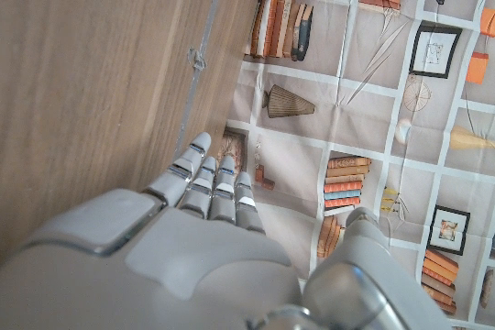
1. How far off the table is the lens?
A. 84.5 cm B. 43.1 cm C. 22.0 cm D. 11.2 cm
D.
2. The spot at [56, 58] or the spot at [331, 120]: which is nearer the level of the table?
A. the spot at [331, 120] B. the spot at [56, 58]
B.
